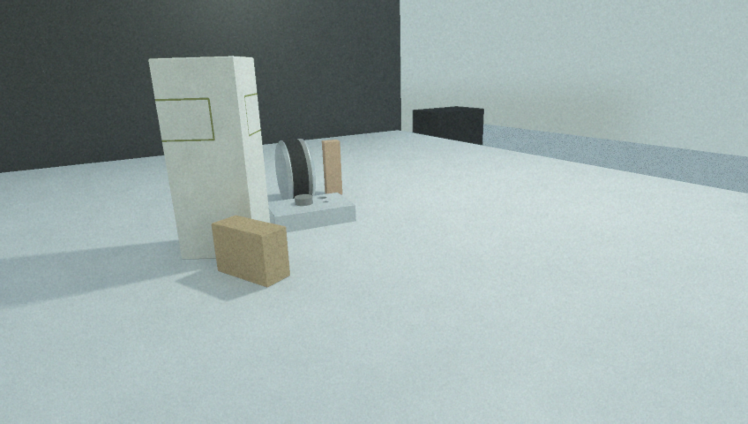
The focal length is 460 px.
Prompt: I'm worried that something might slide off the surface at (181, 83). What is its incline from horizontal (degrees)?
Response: 90

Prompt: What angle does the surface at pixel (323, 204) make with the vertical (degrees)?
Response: 89

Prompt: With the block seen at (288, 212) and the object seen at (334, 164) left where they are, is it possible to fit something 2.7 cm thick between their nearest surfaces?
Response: Yes

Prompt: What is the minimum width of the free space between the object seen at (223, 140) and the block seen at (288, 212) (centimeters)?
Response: 0.6

